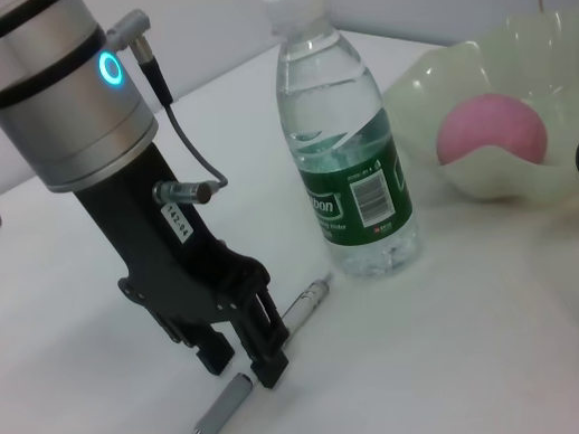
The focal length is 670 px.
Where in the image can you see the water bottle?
(341, 137)

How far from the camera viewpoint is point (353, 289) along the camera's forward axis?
427 mm

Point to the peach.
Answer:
[492,132]

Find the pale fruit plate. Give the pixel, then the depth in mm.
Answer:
[436,81], 536 mm

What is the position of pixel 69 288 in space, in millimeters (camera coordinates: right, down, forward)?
(-181, 59, 555)

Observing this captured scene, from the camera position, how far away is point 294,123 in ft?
1.252

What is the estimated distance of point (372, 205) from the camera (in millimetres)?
398

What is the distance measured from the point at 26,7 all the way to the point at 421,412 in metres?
0.248

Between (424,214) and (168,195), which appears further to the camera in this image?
(424,214)

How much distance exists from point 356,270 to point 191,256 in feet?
0.459

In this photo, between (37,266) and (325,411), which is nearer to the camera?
(325,411)

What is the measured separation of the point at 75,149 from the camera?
276 mm

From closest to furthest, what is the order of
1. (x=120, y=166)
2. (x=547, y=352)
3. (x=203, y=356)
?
(x=120, y=166), (x=547, y=352), (x=203, y=356)

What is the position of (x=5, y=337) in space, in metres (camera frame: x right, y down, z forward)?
(-0.222, 0.094, 0.525)

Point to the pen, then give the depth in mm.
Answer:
(222,409), 367 mm

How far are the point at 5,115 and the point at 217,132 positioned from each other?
1.530ft

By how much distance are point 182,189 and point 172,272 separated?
0.046 metres

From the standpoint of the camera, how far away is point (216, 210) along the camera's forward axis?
1.906 ft

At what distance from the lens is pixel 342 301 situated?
42.1 cm

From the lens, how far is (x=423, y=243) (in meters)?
0.443

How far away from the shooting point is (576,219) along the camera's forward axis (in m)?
0.412
